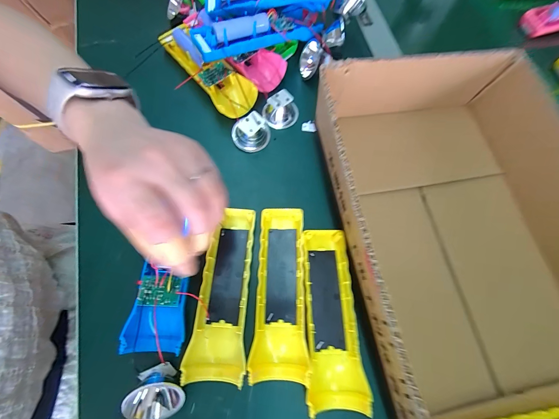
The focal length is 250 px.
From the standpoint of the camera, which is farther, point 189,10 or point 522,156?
point 189,10

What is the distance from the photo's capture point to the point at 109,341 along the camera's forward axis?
260mm

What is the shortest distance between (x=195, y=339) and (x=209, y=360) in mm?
29

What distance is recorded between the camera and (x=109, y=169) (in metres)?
0.157

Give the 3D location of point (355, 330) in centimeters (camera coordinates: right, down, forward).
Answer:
(6.8, 10.9, 22.5)

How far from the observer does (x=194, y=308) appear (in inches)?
8.90

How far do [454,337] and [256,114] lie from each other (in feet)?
0.992

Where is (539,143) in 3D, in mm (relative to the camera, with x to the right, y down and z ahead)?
(267, -68, 258)

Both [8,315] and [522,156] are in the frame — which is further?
[522,156]

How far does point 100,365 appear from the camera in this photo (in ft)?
0.803

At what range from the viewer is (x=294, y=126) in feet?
1.033

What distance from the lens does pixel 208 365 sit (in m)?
0.225

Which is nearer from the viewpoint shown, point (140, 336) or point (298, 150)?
point (140, 336)

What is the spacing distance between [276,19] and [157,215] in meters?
0.276

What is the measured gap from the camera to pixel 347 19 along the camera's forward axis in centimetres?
31.2

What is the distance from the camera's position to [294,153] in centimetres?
30.6

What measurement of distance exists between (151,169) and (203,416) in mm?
230

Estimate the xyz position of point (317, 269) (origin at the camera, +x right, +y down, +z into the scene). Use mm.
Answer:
(39, 61, 256)

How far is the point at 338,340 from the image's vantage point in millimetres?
231

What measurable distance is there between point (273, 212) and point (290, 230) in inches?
1.03

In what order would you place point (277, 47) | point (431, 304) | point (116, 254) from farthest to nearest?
point (277, 47) → point (116, 254) → point (431, 304)

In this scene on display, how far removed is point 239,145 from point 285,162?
58 millimetres

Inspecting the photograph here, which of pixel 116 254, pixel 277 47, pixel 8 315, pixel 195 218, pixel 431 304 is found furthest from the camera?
pixel 277 47
